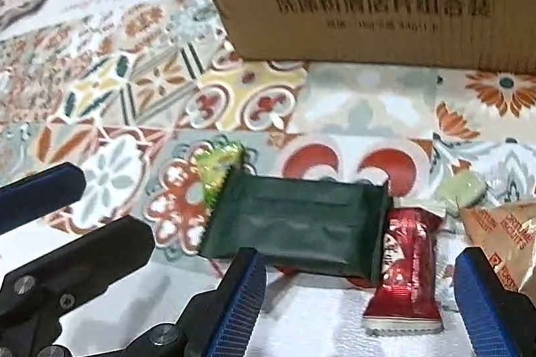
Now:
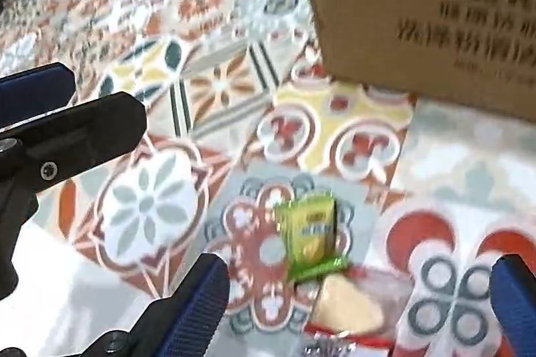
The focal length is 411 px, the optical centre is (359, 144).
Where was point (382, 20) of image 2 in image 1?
[264, 0]
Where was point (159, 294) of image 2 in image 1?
hidden
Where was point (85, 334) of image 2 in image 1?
hidden
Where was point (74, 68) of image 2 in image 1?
[43, 92]
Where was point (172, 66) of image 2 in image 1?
[121, 75]
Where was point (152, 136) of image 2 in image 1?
[107, 129]
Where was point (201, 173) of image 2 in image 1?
[144, 148]
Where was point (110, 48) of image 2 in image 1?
[72, 70]
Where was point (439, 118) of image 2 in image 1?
[328, 74]
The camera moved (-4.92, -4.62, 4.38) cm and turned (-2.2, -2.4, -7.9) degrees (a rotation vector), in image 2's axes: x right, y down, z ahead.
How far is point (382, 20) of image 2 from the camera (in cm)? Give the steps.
Match in image 1: (264, 0)
Lens distortion: too large to triangulate
Depth by eye ~ 20.6 cm
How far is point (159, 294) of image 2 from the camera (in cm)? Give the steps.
Match in image 1: hidden, so can't triangulate
Depth by eye ~ 18.9 cm
